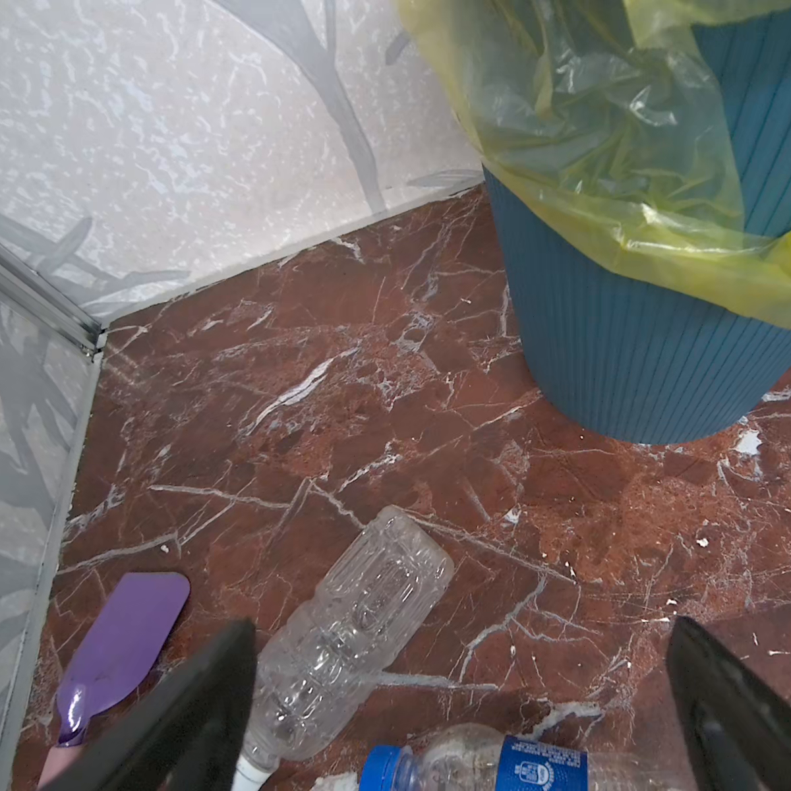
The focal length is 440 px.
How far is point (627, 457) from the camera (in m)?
0.321
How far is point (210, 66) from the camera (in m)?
0.400
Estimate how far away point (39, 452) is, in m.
0.460
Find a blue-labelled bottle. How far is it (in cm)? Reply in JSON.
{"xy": [514, 764], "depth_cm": 20.9}
